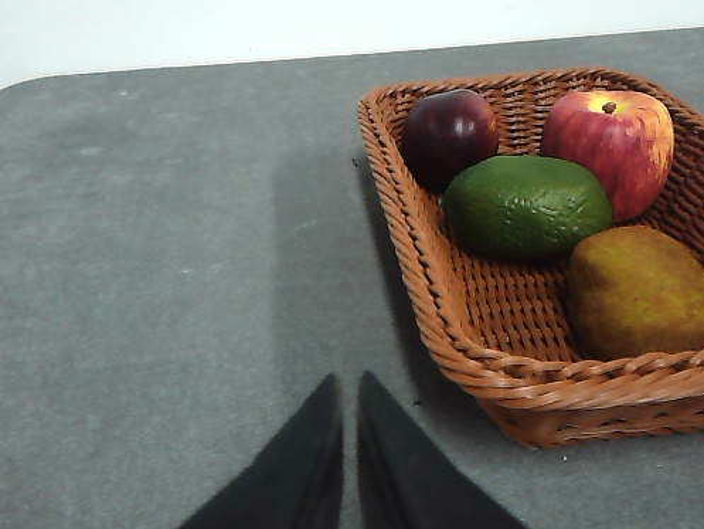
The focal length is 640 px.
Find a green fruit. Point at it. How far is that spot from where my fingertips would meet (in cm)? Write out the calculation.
Where the fingertips would meet: pixel (355, 392), depth ≈ 12.3 cm
Green fruit: pixel (527, 203), depth ≈ 31.5 cm
Forward = object depth - fingertip depth = 31.5 - 12.3 = 19.2 cm
Right of the fingertips ≈ 8.6 cm
Down from the fingertips ≈ -4.6 cm
Total distance = sqrt(forward^2 + right^2 + down^2) = sqrt(19.2^2 + 8.6^2 + (-4.6)^2) = 21.5 cm
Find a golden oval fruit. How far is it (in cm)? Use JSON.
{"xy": [642, 290], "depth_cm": 25.5}
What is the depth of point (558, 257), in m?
0.33
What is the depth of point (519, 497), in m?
0.24
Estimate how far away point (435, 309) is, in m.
0.23
